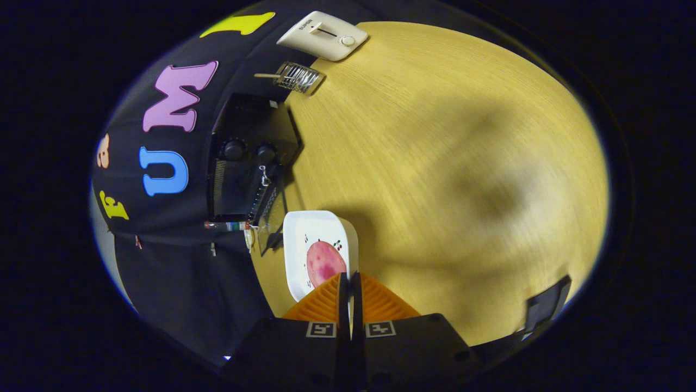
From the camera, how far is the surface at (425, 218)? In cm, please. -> 18.3 centimeters
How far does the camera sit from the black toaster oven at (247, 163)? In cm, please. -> 30.3 centimeters
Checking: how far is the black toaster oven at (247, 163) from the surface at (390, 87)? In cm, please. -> 29.9 centimeters
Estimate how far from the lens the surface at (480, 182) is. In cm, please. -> 13.8 centimeters
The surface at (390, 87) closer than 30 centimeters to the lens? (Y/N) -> Y
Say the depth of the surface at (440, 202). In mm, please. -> 170 millimeters
